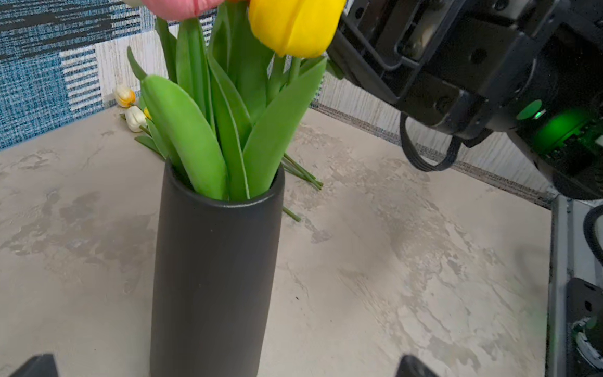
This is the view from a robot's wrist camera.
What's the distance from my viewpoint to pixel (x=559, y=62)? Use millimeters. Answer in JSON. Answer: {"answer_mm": 254}
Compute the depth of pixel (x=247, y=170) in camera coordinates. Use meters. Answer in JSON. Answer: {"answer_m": 0.173}
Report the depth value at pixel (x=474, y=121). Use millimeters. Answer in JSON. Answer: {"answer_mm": 188}
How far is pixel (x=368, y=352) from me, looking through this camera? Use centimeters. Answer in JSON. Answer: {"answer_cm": 38.0}
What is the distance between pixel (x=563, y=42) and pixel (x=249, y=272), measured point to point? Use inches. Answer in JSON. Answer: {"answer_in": 8.8}
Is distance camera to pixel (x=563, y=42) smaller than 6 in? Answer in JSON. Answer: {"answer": false}
